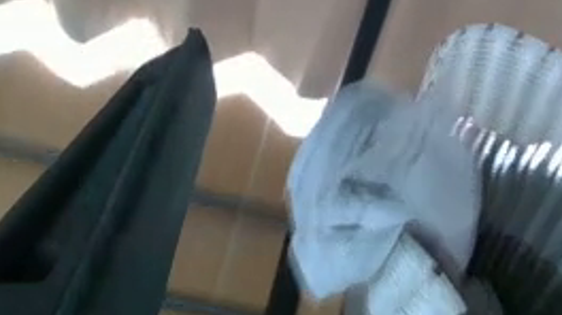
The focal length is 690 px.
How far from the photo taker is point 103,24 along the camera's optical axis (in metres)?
1.099

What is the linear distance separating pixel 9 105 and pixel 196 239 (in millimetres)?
329

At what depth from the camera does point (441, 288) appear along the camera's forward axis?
52.8 cm

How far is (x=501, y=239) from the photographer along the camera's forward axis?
89.3 cm

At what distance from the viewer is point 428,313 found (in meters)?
0.545

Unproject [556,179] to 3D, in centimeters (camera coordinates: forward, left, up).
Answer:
(79.5, -32.9, -3.0)

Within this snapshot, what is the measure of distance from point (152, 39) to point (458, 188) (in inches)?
26.96

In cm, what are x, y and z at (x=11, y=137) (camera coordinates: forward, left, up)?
(102.6, 35.6, 3.0)

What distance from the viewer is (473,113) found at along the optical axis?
0.786m

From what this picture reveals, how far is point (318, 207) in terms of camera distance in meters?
0.564

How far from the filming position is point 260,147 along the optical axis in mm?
1058

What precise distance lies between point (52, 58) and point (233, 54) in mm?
261

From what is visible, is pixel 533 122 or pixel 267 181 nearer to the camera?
pixel 533 122

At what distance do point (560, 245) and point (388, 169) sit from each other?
41.5 centimetres

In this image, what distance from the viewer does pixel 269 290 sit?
950 millimetres

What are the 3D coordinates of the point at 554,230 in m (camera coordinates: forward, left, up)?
(0.829, -0.338, -0.094)

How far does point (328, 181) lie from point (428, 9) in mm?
550

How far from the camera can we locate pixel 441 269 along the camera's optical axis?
20.87 inches

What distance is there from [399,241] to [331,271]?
76 mm
